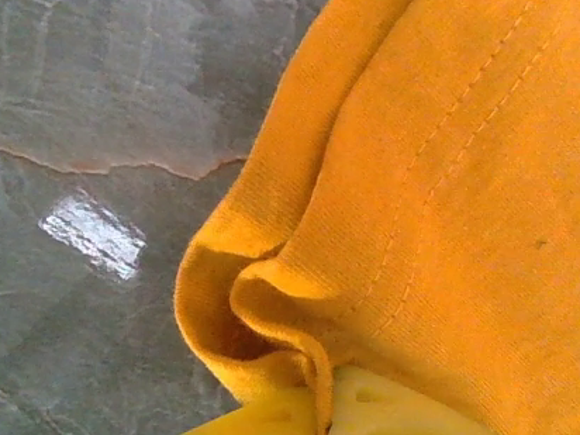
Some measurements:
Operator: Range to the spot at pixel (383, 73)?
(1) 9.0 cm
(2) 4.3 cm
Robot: (1) 9.0 cm
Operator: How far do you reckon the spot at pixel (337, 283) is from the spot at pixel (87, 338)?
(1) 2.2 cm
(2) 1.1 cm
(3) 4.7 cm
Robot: (3) 4.7 cm
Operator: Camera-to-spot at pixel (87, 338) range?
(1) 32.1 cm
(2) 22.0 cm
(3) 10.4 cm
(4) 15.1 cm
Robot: (3) 10.4 cm
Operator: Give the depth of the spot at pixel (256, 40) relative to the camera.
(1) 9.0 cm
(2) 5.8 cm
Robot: (1) 9.0 cm
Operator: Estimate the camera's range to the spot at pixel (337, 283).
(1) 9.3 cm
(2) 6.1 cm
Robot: (1) 9.3 cm
